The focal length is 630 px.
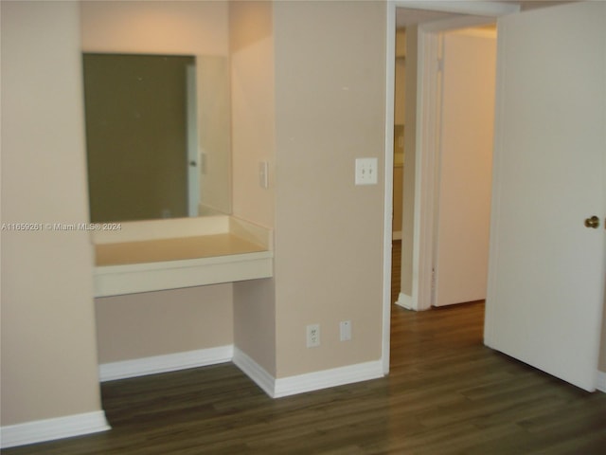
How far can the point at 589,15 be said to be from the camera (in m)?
3.02

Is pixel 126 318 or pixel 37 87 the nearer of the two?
pixel 37 87

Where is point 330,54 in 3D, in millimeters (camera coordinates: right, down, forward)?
(131, -808, 2965)

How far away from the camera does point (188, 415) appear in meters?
2.94

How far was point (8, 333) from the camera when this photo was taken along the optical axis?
2.55m

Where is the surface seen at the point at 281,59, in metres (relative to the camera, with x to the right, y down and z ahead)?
(-0.10, -0.76, 2.85)

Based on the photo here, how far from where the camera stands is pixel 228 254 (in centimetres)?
295

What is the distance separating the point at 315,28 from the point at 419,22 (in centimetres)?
160

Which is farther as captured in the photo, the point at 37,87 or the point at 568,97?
the point at 568,97

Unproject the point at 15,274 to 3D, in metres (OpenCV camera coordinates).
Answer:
(-1.14, 0.19, 2.52)

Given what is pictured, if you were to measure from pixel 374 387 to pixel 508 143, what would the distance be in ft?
5.01

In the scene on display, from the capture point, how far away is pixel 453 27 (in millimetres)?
4066

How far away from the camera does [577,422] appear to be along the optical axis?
2.88 metres

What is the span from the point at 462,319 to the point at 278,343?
178 centimetres

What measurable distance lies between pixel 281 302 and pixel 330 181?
0.63 meters

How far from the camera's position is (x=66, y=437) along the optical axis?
2699 millimetres

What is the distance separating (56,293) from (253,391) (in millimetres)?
1112

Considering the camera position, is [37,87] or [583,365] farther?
[583,365]

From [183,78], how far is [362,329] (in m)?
1.59

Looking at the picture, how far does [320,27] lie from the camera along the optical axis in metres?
2.92

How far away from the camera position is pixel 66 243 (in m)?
2.57
